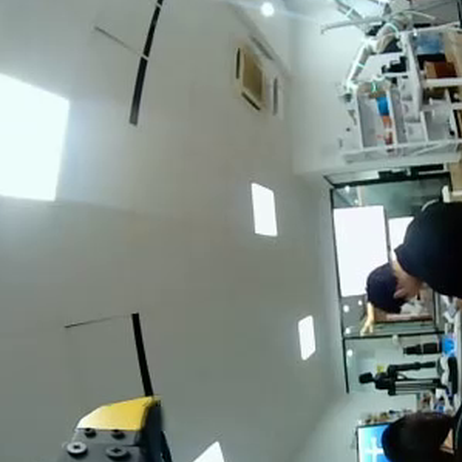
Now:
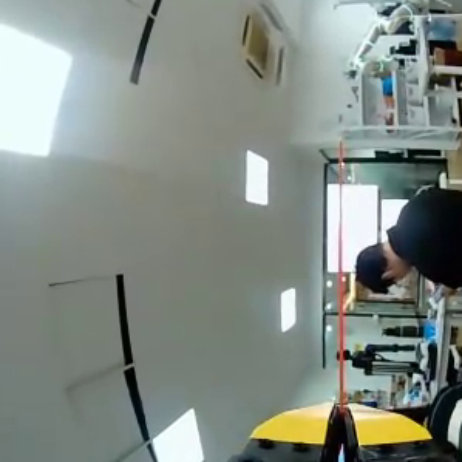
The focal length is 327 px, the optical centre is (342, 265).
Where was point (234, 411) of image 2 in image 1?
[260, 442]
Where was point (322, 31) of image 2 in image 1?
[313, 58]
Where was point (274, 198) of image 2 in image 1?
[282, 228]
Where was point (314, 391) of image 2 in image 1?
[340, 416]
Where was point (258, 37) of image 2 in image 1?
[251, 70]
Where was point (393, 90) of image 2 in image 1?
[389, 109]
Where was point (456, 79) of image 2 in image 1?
[449, 91]
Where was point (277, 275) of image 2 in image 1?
[292, 305]
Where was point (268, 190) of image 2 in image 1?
[276, 221]
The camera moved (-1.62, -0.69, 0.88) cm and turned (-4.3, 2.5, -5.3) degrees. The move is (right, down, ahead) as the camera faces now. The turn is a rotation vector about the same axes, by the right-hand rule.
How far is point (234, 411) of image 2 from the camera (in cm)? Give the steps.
Match in image 1: (260, 442)
Lens distortion: too large to triangulate
Estimated depth ≈ 316.2 cm
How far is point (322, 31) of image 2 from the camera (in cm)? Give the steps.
Match in image 1: (313, 58)
Lens distortion: too large to triangulate
Estimated depth ≈ 417.0 cm
